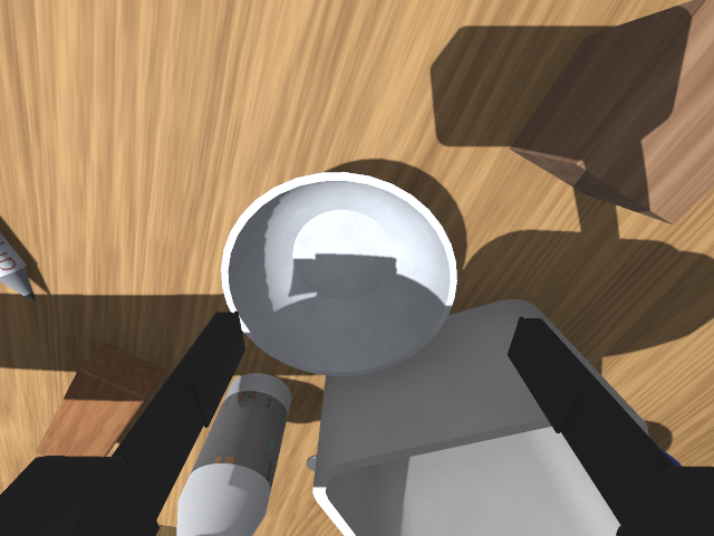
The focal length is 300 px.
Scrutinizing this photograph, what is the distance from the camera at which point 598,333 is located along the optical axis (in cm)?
19.2

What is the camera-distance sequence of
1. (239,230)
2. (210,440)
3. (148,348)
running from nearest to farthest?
(239,230)
(210,440)
(148,348)

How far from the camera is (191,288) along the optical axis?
0.574 feet

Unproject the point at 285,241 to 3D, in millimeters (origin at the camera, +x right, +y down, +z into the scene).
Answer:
(-37, -13, 153)

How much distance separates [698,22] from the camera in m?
0.081

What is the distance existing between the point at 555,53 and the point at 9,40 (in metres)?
0.223

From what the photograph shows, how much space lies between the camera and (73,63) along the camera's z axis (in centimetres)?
12.4

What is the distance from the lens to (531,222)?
157 mm

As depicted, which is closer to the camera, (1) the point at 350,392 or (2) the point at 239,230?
(2) the point at 239,230

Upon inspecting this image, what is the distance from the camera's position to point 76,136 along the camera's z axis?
5.40 inches

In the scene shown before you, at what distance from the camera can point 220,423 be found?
17.6cm

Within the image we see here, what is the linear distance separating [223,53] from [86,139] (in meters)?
0.077

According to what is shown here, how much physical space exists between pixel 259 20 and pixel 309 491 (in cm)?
34.4

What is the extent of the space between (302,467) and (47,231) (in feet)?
0.809

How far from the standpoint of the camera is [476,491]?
0.208m

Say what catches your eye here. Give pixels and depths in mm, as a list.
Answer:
- bowl [339, 274]: 166 mm
- bin [447, 413]: 131 mm
- bottle [237, 461]: 155 mm
- block [99, 403]: 186 mm
- cube [634, 114]: 92 mm

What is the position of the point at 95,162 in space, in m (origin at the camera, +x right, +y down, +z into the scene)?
(-0.125, -0.050, 0.142)

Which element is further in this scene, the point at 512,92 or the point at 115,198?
the point at 115,198
